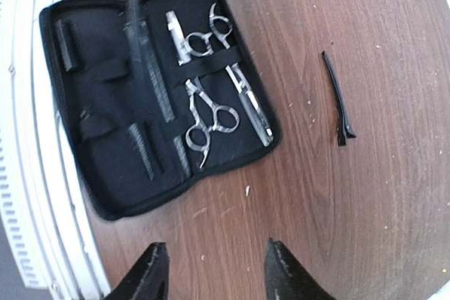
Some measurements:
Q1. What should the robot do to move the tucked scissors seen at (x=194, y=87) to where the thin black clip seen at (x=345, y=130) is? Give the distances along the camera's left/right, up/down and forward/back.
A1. 17.7 cm right, then 4.7 cm down, then 2.1 cm forward

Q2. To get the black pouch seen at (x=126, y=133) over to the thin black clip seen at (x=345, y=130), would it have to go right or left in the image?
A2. right

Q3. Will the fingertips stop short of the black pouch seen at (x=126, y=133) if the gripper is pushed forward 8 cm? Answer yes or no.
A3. yes

